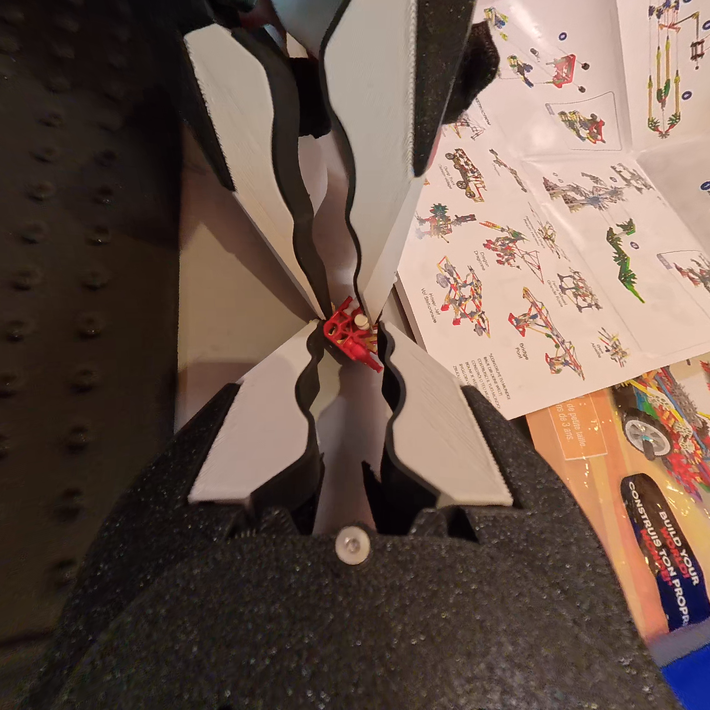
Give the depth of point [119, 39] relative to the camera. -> Looks like 6.5 in.
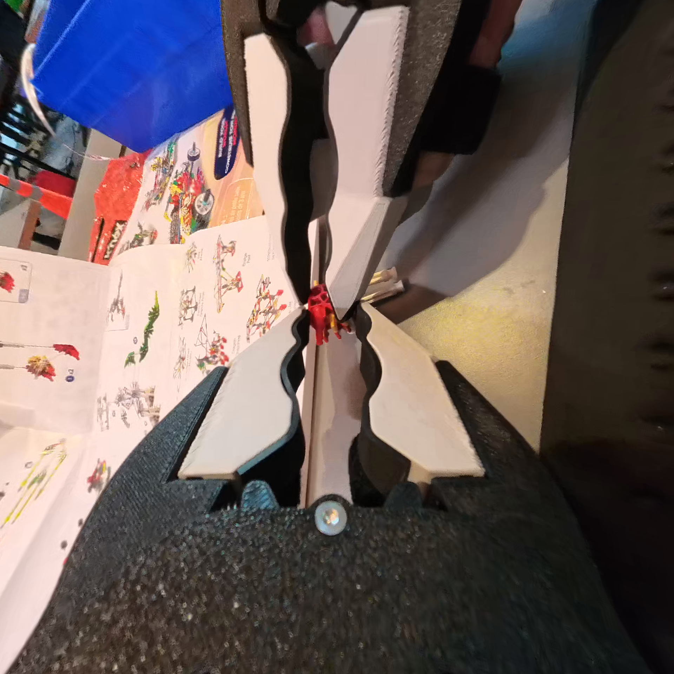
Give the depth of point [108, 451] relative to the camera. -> Looks like 10.9 in.
